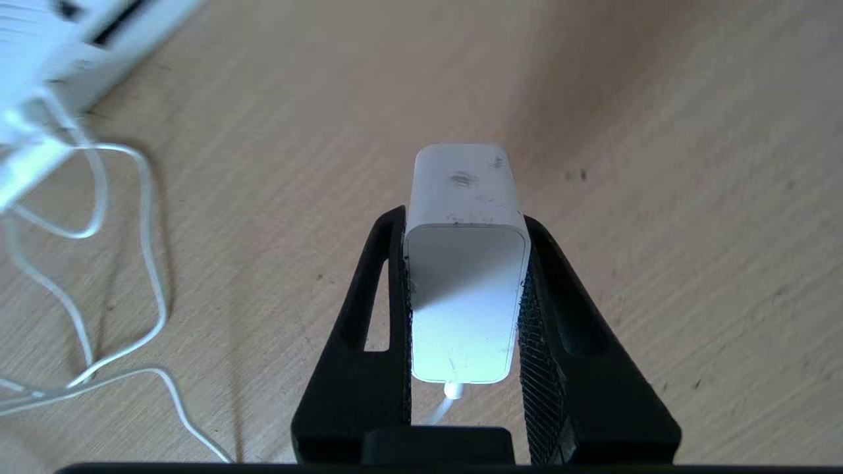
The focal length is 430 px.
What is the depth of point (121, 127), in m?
0.210
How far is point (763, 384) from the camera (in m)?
0.191
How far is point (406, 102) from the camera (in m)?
0.193
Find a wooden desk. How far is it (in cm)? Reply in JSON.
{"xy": [658, 197], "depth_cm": 18.6}
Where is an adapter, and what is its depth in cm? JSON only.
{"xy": [465, 263], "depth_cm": 10.2}
